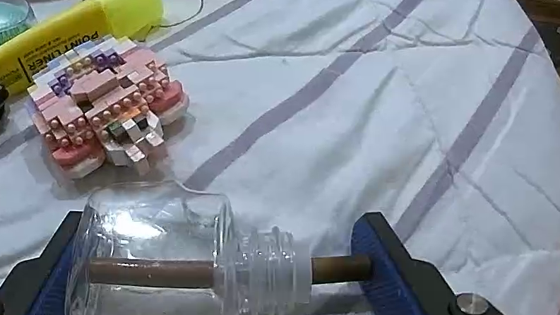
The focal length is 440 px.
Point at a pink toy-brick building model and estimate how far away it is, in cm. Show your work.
Pixel: (107, 97)
Endpoints: (45, 142), (170, 79)
Span in the image = sqrt((170 - 45)**2 + (142 - 79)**2) = 140 px
Physical span ~ 4.8 cm
Distance from the camera = focal length * physical span / span in the image = 440 * 4.8 / 140 = 15.1 cm
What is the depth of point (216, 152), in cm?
14.2
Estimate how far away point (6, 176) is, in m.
0.14
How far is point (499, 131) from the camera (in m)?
0.13
